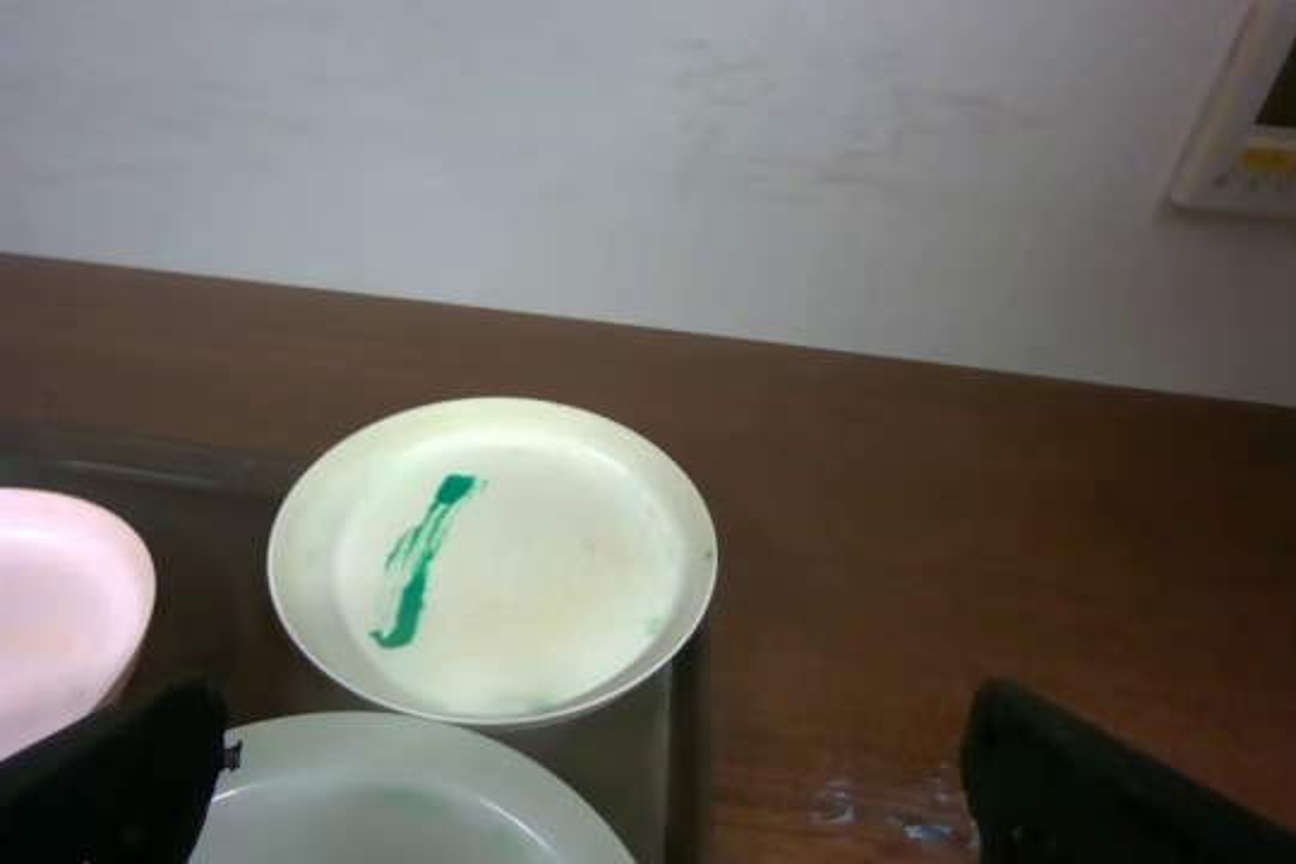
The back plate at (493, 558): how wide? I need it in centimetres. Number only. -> 18.7
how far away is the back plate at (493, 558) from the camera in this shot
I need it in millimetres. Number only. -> 350
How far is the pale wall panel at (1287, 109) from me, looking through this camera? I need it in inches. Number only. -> 19.3
